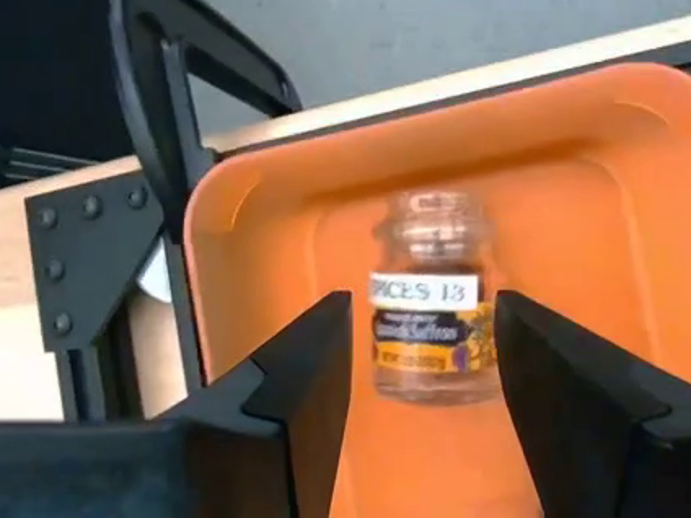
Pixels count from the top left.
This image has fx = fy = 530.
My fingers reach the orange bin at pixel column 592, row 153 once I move 6 cm right, 2 cm up and 7 cm forward.
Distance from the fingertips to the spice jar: 3 cm.
